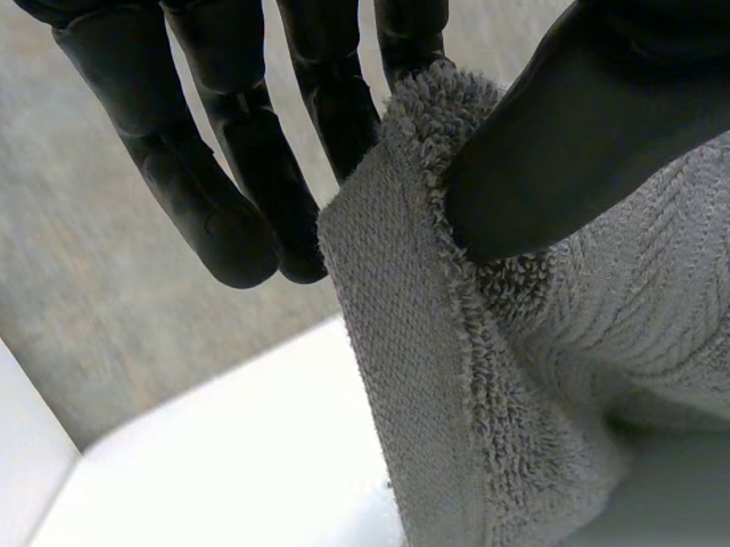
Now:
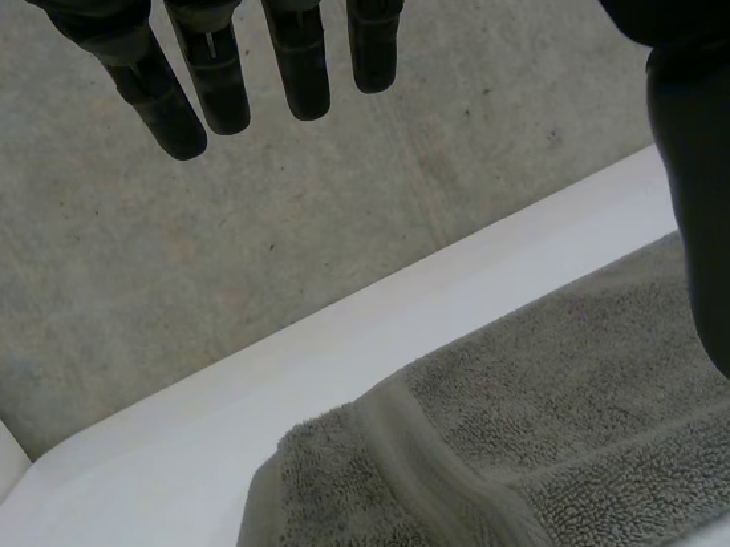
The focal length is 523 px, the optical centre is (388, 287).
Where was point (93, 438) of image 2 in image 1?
[143, 429]
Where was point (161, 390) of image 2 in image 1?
[206, 381]
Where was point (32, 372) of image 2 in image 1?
[80, 363]
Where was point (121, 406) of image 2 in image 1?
[166, 397]
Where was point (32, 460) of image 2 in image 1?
[80, 450]
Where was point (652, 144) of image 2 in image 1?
hidden
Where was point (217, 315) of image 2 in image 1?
[260, 306]
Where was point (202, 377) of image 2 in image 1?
[248, 368]
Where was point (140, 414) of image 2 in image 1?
[188, 405]
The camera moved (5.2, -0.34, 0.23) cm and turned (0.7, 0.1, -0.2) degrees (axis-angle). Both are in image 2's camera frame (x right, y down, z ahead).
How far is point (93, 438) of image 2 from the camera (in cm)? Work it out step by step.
Same point in image 1: (143, 429)
Lens distortion: small
Without the rotation = (143, 429) rotated by (-0.7, -0.1, 0.2) degrees = (141, 435)
Disparity in x = 141 − 93 = 48 px
Pixels from centre = 141 − 388 = -247 px
Depth = (focal length × move right − pixels from centre × move ahead) / disparity = (523 × 5.2 − (-247) × 0.23) / 48 = (2719.6 − (-56.81)) / 48 = 2776.41 / 48 = 57.8 cm
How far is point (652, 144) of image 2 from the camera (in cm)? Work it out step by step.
Same point in image 1: hidden, so can't triangulate
Depth by eye ≈ 78.4 cm
